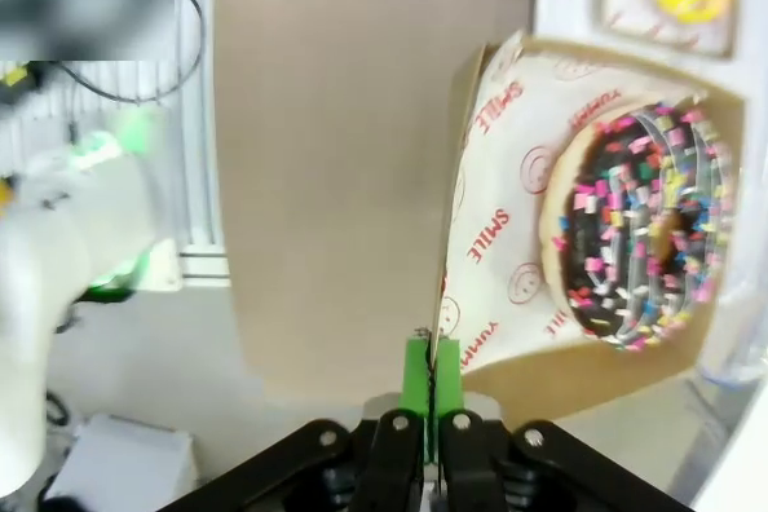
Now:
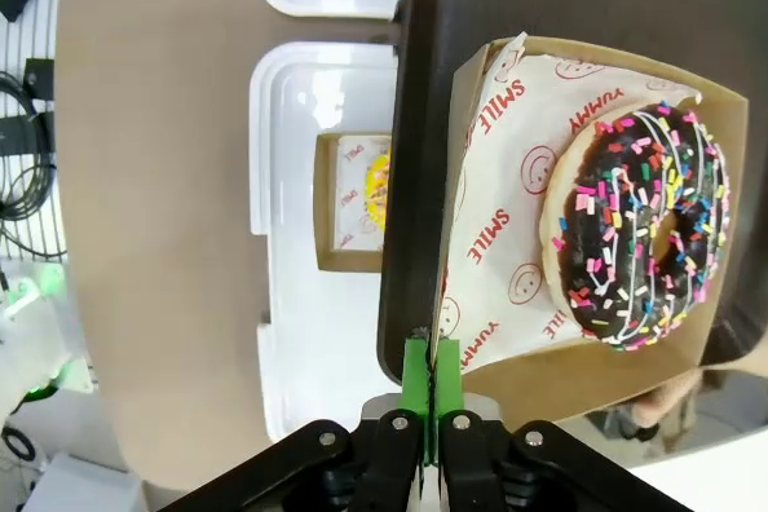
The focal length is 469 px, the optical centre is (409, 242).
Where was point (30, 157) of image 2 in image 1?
out of view
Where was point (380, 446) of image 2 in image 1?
on the gripper
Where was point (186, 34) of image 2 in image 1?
out of view
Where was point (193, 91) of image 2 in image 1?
out of view
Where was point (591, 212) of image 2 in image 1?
moved
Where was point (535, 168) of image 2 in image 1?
moved
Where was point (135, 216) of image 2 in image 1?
out of view
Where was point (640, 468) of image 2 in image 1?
out of view
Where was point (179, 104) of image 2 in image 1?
out of view
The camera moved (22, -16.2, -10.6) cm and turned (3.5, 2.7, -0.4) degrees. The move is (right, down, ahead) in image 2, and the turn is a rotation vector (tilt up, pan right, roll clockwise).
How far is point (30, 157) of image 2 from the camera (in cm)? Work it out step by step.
In image 1: out of view, so can't triangulate
Depth ≈ 52.4 cm
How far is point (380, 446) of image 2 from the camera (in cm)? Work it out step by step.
In image 1: it moves with the camera, so can't triangulate
Depth ≈ 9.9 cm
